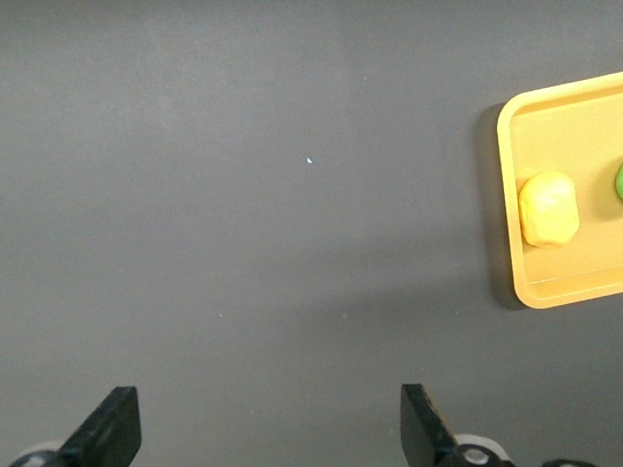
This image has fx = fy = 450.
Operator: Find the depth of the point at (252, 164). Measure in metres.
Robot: 0.539 metres
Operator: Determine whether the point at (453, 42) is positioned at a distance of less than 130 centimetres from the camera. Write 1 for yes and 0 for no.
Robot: 1
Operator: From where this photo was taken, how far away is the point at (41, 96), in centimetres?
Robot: 51.4 centimetres
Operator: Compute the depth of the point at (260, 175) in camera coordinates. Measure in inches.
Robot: 21.3 inches
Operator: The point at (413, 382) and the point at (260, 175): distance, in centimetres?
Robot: 34.0 centimetres
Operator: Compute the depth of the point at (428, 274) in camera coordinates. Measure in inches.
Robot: 22.6 inches
